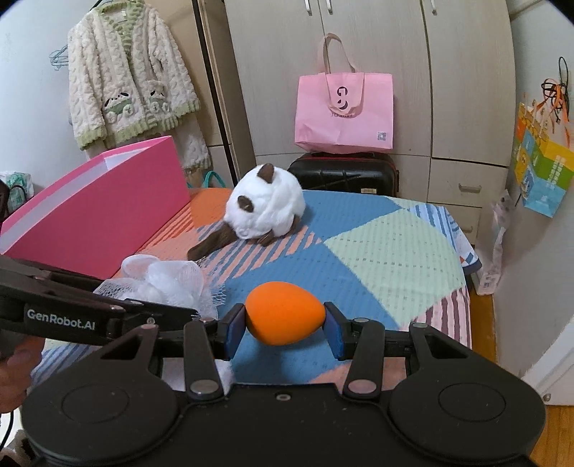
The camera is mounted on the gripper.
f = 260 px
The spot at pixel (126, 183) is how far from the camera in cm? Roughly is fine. It's about 28 centimetres away.
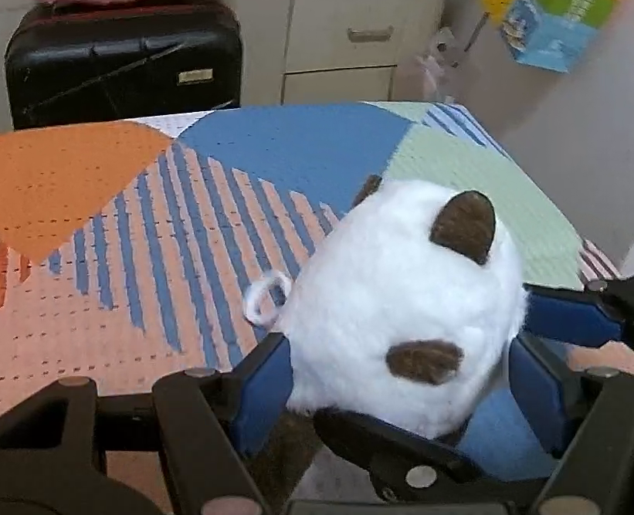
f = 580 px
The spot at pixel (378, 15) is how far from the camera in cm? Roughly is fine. It's about 107 centimetres away.
